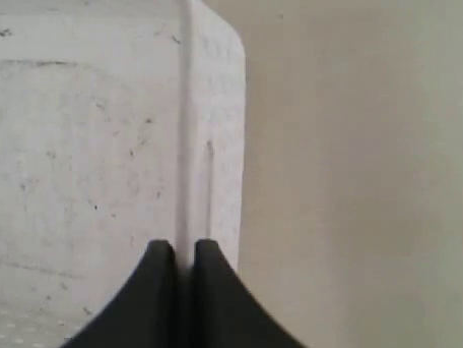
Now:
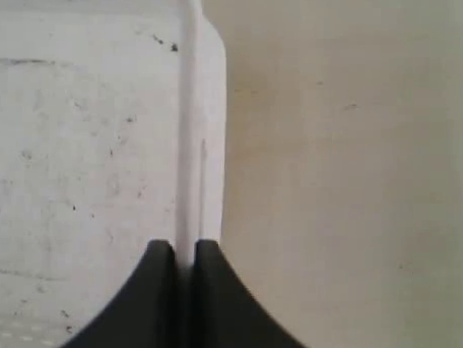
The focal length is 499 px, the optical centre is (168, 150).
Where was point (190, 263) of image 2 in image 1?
on the gripper
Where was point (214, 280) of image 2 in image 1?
on the gripper
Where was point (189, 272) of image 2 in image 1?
on the gripper
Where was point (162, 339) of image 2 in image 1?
on the gripper
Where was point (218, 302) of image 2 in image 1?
on the gripper
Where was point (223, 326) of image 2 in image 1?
on the gripper
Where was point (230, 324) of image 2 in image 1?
on the gripper
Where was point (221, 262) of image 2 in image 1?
on the gripper
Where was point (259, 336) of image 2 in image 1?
on the gripper
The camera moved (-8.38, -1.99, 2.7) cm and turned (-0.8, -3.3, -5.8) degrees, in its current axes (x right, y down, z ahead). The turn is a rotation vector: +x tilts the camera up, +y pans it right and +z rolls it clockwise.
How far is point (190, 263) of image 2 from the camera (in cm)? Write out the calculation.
Same point in image 1: it moves with the camera, so can't triangulate
Depth ≈ 10.5 cm
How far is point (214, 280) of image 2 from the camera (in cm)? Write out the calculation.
Same point in image 1: it moves with the camera, so can't triangulate
Depth ≈ 9.4 cm
